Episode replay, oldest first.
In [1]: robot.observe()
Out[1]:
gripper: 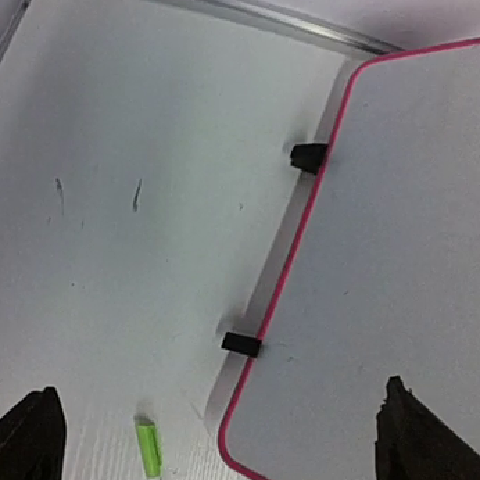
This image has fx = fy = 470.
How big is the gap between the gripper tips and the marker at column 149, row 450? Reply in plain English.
Straight-line range from the fingertips to the marker at column 149, row 450: 267 millimetres.
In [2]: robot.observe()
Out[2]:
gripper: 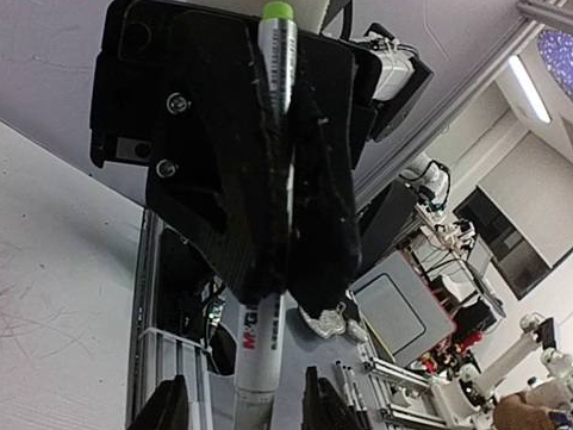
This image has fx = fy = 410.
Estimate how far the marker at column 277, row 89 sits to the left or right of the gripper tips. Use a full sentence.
The TCP must translate sideways to align with the marker at column 277, row 89, by 6 millimetres right.
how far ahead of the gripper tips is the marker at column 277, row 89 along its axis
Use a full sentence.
The marker at column 277, row 89 lies ahead of the gripper tips, along the gripper axis, by 30 millimetres.
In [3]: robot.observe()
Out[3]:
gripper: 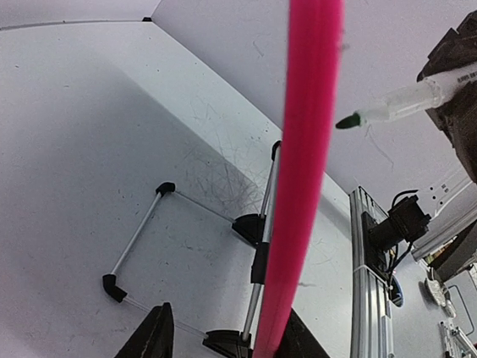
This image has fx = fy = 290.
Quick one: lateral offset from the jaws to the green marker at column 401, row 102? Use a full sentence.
Measured sideways from the fingers, the position of the green marker at column 401, row 102 is 49 millimetres right.
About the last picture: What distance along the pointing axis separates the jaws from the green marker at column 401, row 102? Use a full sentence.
Along the gripper's pointing direction, the green marker at column 401, row 102 lies ahead of the fingertips by 9 millimetres.
